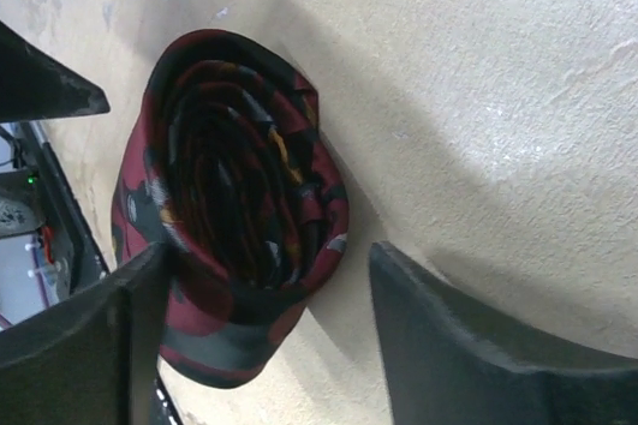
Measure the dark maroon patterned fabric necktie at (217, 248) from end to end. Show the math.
Physical size ~ 11.0 cm
Endpoints: (176, 369), (283, 60)
Apparent size = sqrt((283 - 176)**2 + (369 - 60)**2) = 327 px
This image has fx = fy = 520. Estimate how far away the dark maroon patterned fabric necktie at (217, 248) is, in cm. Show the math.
Depth = focal length * physical size / apparent size = 520 * 11.0 / 327 = 17.5 cm
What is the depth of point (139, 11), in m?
0.29
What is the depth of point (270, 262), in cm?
17.2
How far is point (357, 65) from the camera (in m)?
0.17
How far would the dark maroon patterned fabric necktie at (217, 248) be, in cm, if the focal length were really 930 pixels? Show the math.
Depth = focal length * physical size / apparent size = 930 * 11.0 / 327 = 31.3 cm
